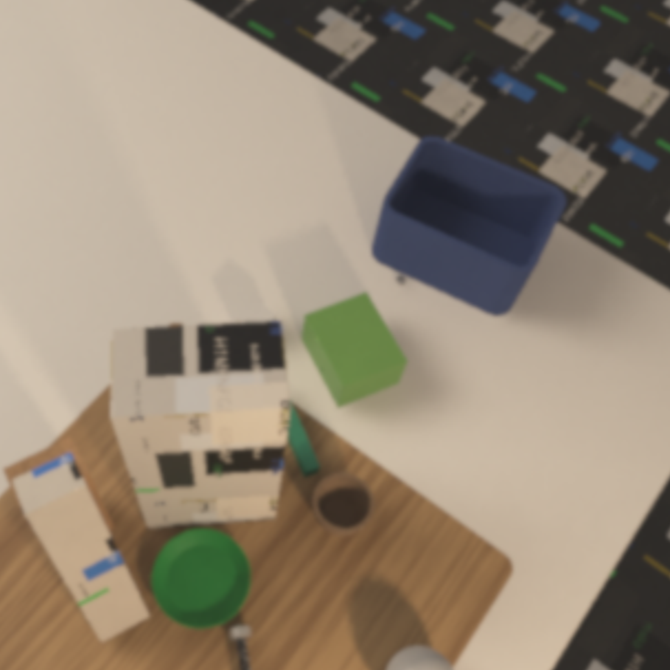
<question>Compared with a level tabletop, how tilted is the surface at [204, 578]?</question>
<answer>0 degrees.</answer>
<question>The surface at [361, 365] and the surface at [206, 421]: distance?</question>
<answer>0.267 metres.</answer>
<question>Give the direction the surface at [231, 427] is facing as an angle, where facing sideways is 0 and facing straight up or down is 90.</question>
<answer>0 degrees.</answer>
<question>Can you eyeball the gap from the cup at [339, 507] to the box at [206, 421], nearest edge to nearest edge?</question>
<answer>0.032 metres.</answer>
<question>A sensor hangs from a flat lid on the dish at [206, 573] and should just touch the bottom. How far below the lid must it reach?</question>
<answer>0.011 metres.</answer>
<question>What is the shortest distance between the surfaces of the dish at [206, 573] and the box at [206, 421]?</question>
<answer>0.007 metres.</answer>
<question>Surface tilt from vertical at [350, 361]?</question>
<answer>90 degrees.</answer>
